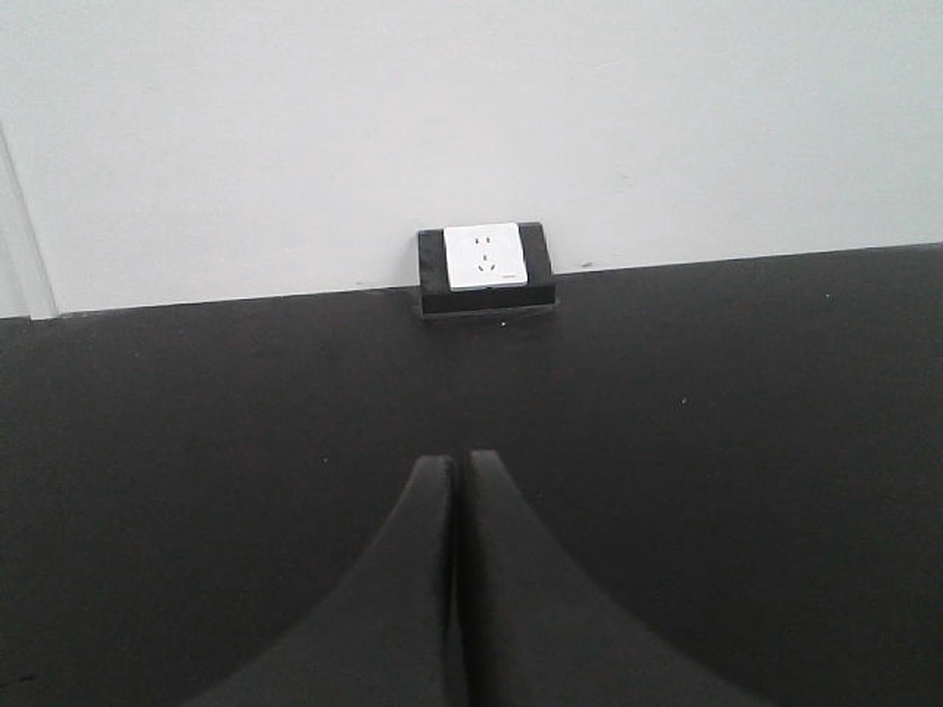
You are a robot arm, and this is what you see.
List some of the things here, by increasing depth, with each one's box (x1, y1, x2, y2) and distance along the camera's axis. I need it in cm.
- black outlet box: [417, 222, 557, 318], 78.5 cm
- white power outlet: [444, 224, 527, 290], 80.7 cm

